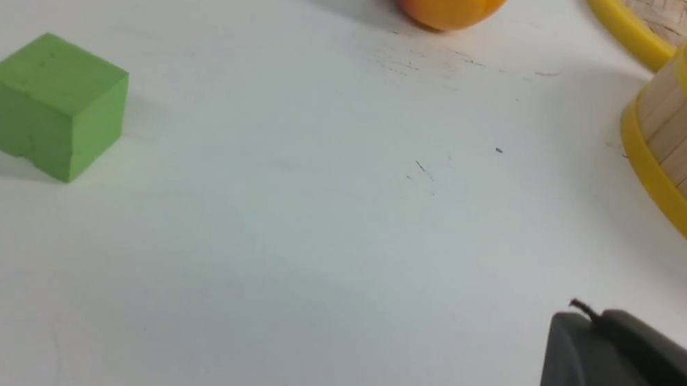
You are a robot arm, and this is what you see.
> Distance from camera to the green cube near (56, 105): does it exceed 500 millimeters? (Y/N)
N
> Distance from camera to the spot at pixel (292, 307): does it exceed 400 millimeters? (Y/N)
N
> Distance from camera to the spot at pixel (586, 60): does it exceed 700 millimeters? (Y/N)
N
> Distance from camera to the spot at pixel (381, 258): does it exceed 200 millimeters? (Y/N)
Y
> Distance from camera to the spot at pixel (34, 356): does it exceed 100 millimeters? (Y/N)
Y
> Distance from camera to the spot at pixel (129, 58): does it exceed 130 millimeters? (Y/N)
Y
